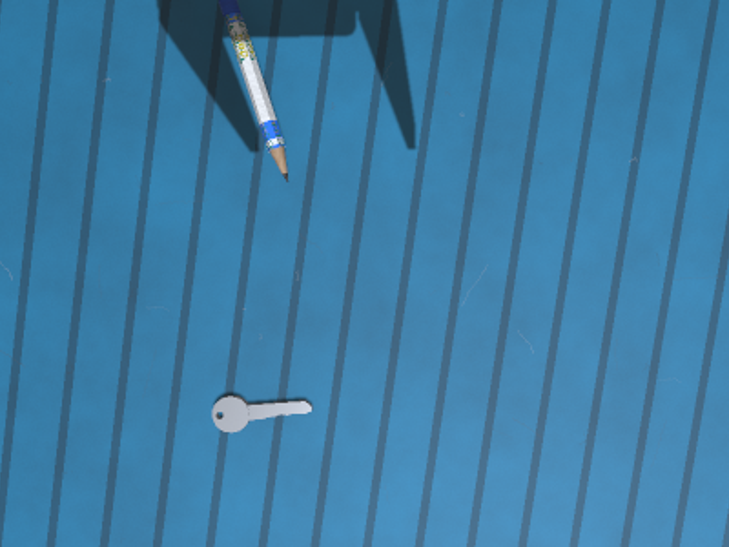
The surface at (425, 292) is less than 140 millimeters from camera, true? No
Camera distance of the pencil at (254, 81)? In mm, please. 340 millimeters
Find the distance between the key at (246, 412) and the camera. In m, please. 0.349 meters
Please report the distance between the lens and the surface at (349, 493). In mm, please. 348 millimeters
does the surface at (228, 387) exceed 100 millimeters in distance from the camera Yes
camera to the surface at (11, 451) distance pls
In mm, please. 368 millimeters
